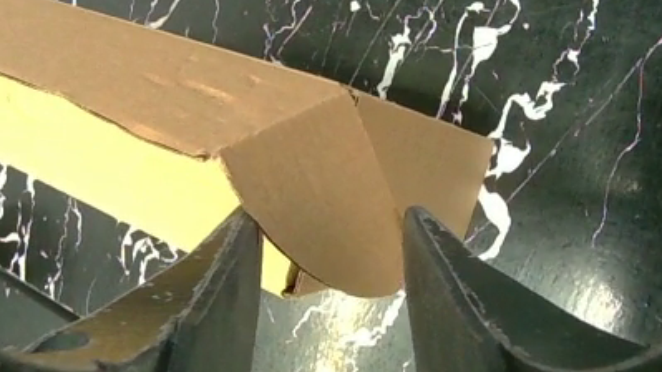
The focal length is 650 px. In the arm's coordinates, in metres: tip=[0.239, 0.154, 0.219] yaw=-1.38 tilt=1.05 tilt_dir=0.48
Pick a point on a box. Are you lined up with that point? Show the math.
Box: at (163, 130)
Where the gripper would land if it went straight down: (514, 206)
Gap right in the picture: about -0.042 m
Gap up in the picture: about 0.020 m
Picture right, in the arm's axes = (cos(yaw), sin(yaw)) = (cos(-1.38), sin(-1.38)) = (0.190, -0.982)
Picture up, in the arm's axes = (-sin(yaw), cos(yaw)) = (0.982, 0.190)
Move = gap right * picture right + gap up * picture up = -0.042 * (0.190, -0.982) + 0.020 * (0.982, 0.190) = (0.012, 0.045) m
Target = tip + move = (0.239, 0.154) + (0.012, 0.045) = (0.251, 0.199) m
Distance to move = sqrt(0.012^2 + 0.045^2) = 0.047 m
Lined up (within 0.02 m)? 0.047 >= 0.02, so no
